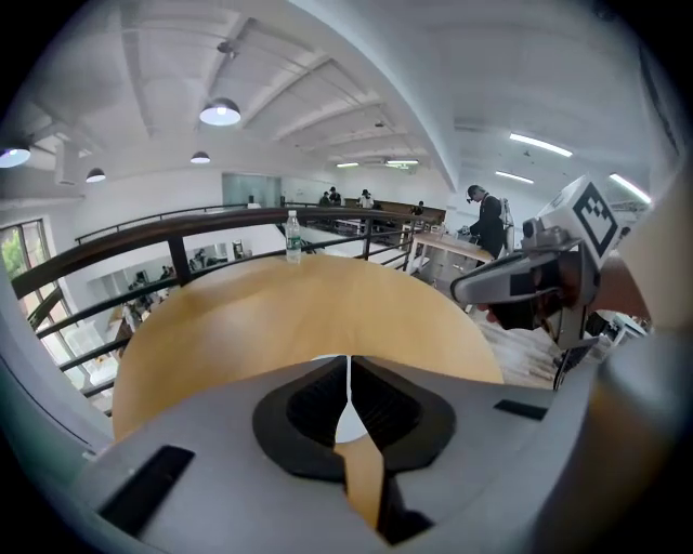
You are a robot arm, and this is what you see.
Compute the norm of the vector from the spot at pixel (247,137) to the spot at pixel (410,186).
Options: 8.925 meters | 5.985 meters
5.985 meters
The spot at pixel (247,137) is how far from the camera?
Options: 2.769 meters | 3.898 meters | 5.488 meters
3.898 meters
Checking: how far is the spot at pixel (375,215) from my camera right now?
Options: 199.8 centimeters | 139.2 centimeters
139.2 centimeters
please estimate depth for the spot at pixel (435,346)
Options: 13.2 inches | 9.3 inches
13.2 inches
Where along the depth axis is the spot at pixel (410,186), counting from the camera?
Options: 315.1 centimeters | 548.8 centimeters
548.8 centimeters
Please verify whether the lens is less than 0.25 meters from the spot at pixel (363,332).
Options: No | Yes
No
